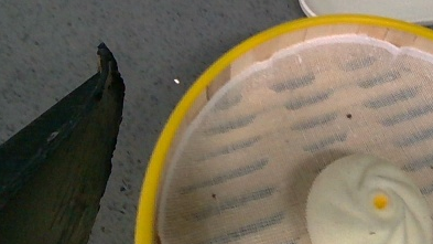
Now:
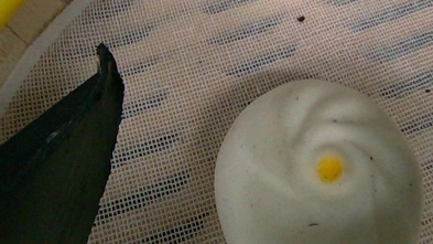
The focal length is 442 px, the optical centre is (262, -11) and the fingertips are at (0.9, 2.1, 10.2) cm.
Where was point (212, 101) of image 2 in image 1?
[296, 167]
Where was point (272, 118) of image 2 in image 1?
[343, 174]
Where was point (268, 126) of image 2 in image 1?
[340, 178]
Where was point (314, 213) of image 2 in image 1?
[373, 227]
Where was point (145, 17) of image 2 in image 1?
[250, 109]
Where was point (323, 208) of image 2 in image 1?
[378, 224]
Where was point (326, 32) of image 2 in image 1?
[366, 126]
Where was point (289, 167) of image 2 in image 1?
[356, 201]
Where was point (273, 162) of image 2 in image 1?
[347, 198]
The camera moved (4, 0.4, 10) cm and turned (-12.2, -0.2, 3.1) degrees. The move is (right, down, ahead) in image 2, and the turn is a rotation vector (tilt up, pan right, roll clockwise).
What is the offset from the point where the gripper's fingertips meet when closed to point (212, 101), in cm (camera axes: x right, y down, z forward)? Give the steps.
In image 1: (296, 167)
Lens distortion: small
Without the rotation = (296, 167) rotated by (12.2, 0.2, -3.1) degrees = (302, 63)
Parallax in x = 302 - 212 = 90 px
Pixels from centre = 302 - 262 = 40 px
Depth = (focal length * move right - pixels from centre * move ahead) / parallax = (442 * 4 - 40 * 10) / 90 = (1768 - 400) / 90 = 1368 / 90 = 15.2 cm
Right of the camera = (x - centre x) * depth / focal length = (212 - 262) * 15.2 / 442 = -1.7 cm
Down from the camera = (y - centre y) * depth / focal length = (101 - (-11)) * 15.2 / 442 = 3.9 cm
Offset = (right, down, depth) - fingertips = (-1.7, 3.9, 15.2) - (0.9, 2.1, 10.2) = (-2.6, 1.8, 5.0) cm
Between the fingers? no
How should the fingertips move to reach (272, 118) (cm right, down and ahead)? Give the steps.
In image 1: (343, 174)
Lens distortion: small
Without the rotation = (343, 174) rotated by (12.2, 0.2, -3.1) degrees = (346, 67)
Parallax in x = 346 - 272 = 74 px
Pixels from centre = 346 - 262 = 84 px
Depth = (focal length * move right - pixels from centre * move ahead) / parallax = (442 * 4 - 84 * 10) / 74 = (1768 - 840) / 74 = 928 / 74 = 12.5 cm
Right of the camera = (x - centre x) * depth / focal length = (272 - 262) * 12.5 / 442 = 0.3 cm
Down from the camera = (y - centre y) * depth / focal length = (118 - (-11)) * 12.5 / 442 = 3.6 cm
Offset = (right, down, depth) - fingertips = (0.3, 3.6, 12.5) - (0.9, 2.1, 10.2) = (-0.6, 1.5, 2.3) cm
Between the fingers? no
